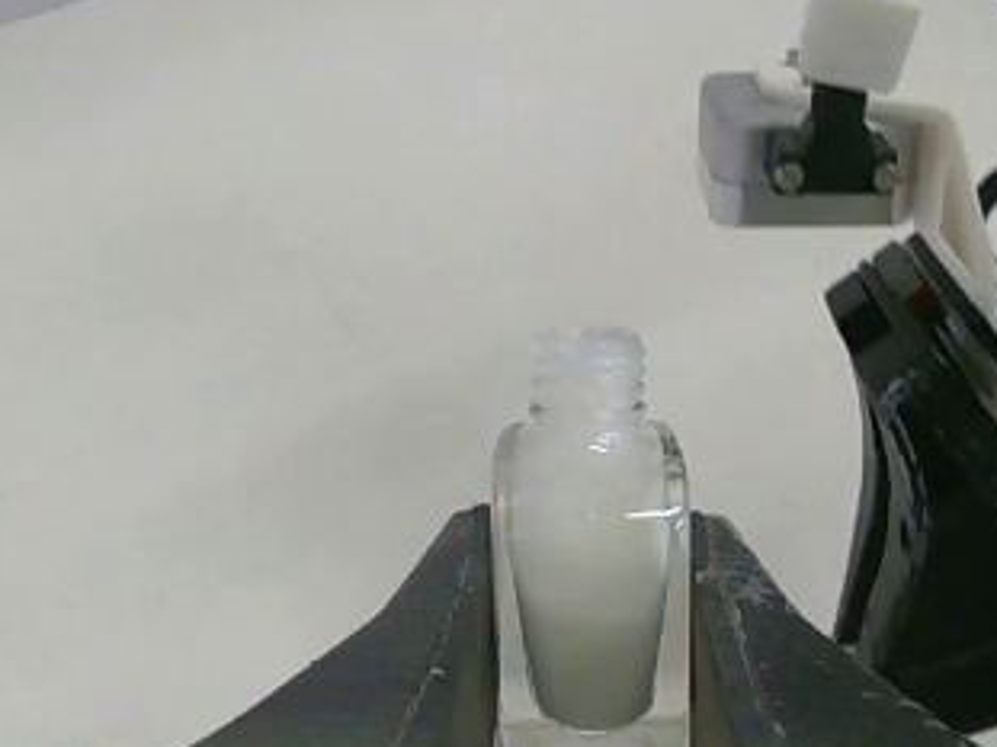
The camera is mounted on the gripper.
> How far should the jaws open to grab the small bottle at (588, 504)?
17mm
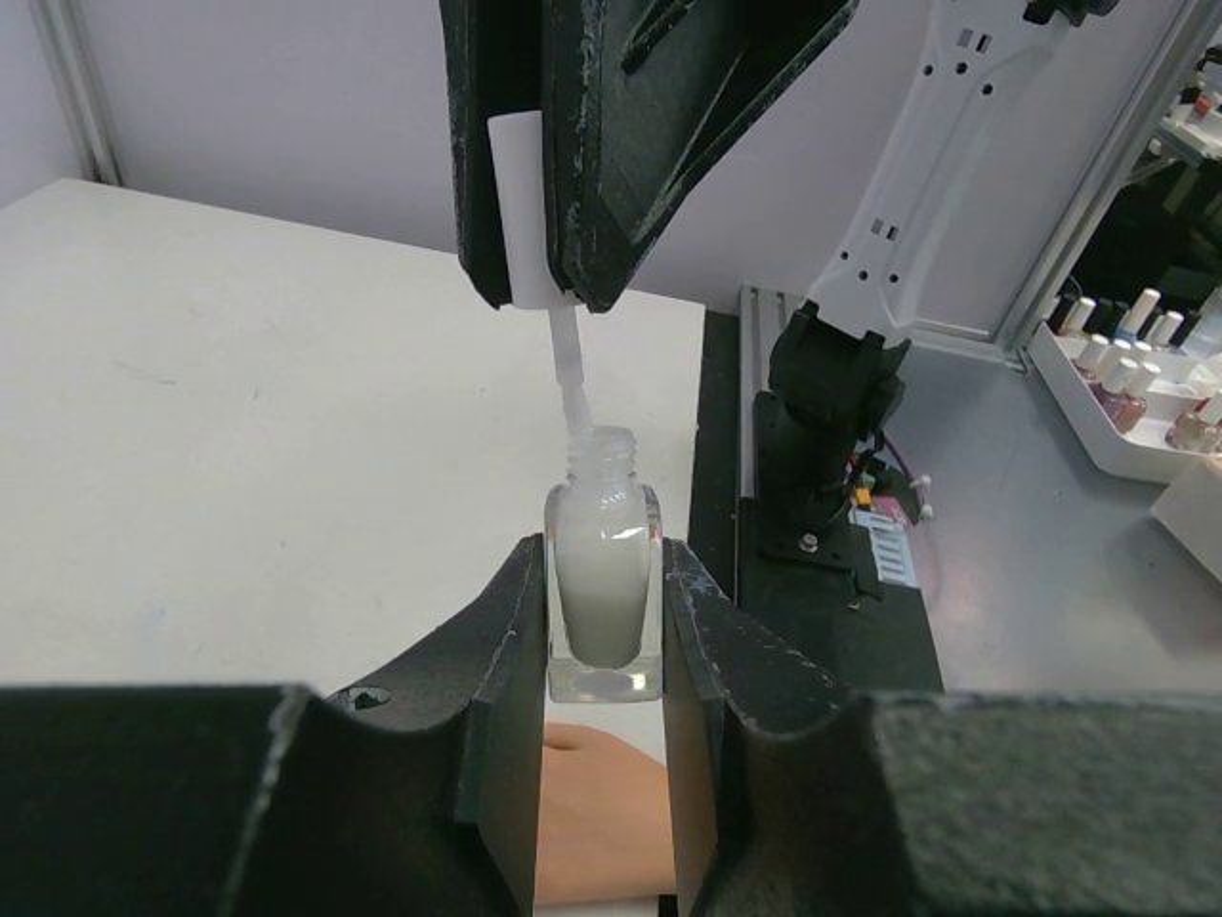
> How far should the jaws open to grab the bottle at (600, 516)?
19mm
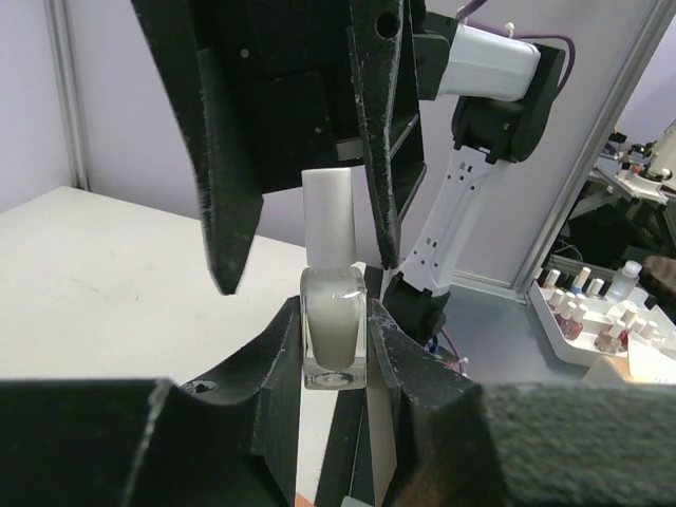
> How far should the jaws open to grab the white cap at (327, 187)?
15mm
